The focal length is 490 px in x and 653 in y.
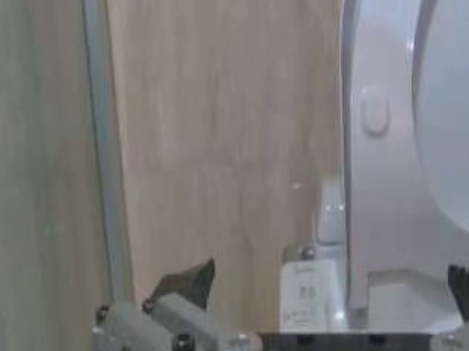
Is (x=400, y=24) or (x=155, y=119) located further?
(x=155, y=119)

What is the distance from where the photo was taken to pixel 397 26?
2.075 ft

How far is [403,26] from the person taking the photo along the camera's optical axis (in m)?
0.63

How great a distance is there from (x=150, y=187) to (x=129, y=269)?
133mm

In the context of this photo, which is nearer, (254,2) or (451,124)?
(451,124)

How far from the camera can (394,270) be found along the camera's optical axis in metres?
0.65

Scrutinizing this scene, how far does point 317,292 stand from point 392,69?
0.909ft

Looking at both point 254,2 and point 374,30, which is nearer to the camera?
point 374,30

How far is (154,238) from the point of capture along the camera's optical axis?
1.09 m

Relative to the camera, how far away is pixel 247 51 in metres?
1.00

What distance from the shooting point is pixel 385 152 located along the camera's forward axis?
62.2 cm

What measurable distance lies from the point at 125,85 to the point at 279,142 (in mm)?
328

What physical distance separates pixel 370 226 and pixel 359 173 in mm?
56

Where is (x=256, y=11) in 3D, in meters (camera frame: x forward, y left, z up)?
(0.979, -0.045, 0.250)

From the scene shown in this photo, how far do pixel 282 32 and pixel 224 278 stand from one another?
16.12 inches

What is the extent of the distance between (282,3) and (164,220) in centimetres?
42.5

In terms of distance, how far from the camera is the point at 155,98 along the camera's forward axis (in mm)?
1046

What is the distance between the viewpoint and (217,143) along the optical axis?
3.410 feet

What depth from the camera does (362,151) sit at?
628mm

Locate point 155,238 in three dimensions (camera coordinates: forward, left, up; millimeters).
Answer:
(1093, 163, -98)

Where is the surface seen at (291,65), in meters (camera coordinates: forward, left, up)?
(0.987, -0.117, 0.170)
